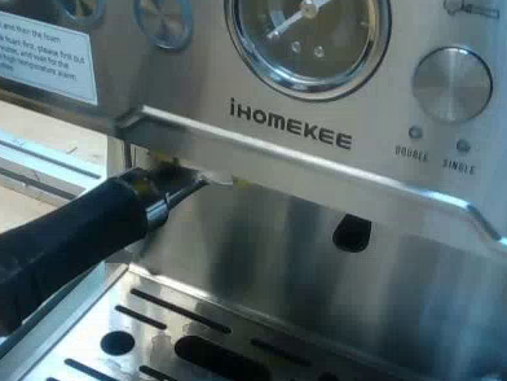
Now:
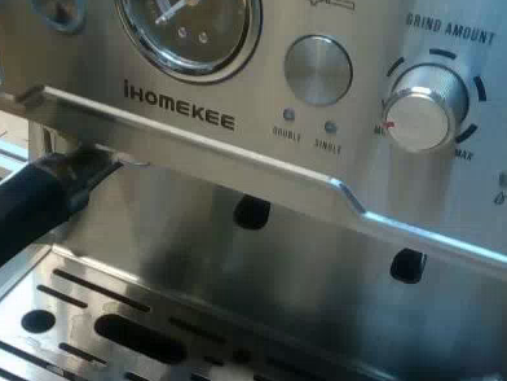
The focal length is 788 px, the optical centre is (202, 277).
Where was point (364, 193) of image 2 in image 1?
[499, 217]
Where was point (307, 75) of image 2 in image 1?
[439, 91]
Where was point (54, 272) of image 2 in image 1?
[131, 292]
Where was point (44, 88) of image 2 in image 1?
[143, 108]
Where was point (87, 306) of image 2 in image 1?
[166, 327]
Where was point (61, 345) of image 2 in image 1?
[142, 368]
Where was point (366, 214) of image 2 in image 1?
[501, 240]
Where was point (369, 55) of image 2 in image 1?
out of view
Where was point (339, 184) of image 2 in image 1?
[469, 207]
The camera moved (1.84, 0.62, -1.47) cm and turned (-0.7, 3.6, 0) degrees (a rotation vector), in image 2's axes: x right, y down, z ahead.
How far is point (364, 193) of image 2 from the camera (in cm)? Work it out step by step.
Match in image 1: (499, 217)
Lens distortion: small
Corrected for the turn = (499, 217) rotated by (0.7, -3.6, 0) degrees = (444, 209)
Parallax in x = 444 - 364 = 80 px
Pixels from centre = 444 - 202 = 242 px
Depth = (focal length × move right - pixels from centre × move ahead) / parallax = (788 × 1.84 - 242 × (-1.47)) / 80 = (1449.92 - (-355.74)) / 80 = 1805.66 / 80 = 22.6 cm
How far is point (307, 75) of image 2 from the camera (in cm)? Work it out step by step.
Match in image 1: (439, 91)
Lens distortion: small
Corrected for the turn = (439, 91) rotated by (0.7, -3.6, 0) degrees = (387, 84)
Parallax in x = 387 - 307 = 80 px
Pixels from centre = 387 - 202 = 185 px
Depth = (focal length × move right - pixels from centre × move ahead) / parallax = (788 × 1.84 - 185 × (-1.47)) / 80 = (1449.92 - (-271.95)) / 80 = 1721.87 / 80 = 21.5 cm
